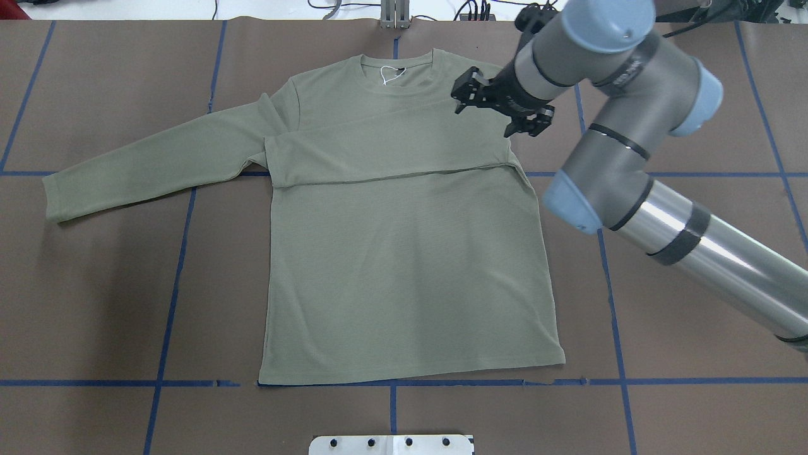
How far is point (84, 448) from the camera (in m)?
0.712
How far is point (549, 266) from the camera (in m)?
0.830
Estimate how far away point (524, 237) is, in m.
0.851
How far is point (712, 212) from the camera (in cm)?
87.9
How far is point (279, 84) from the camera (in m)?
0.974
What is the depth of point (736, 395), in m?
0.761
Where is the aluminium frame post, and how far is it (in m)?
(394, 14), 0.992 m
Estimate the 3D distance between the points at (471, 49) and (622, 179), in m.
0.650
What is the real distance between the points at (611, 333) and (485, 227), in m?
0.295
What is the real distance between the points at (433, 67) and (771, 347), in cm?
84.7
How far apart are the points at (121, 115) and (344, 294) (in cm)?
62.4
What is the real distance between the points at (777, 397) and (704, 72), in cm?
63.6
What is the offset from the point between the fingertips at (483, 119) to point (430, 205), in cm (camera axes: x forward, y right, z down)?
14.0, -8.0, 13.4
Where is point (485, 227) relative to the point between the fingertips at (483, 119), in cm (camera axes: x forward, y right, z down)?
12.4, 2.5, 17.8
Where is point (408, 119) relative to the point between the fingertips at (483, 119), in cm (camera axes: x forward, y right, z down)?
20.8, -12.2, -5.1
